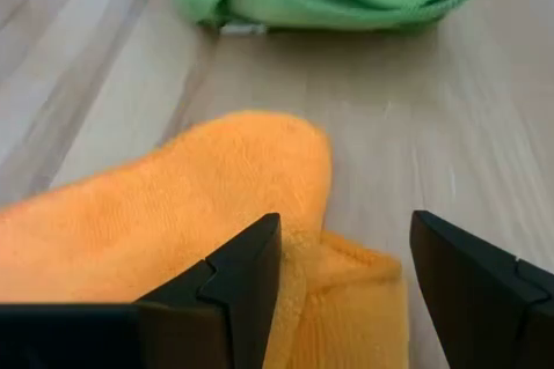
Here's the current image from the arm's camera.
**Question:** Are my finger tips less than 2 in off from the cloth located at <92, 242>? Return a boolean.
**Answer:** False

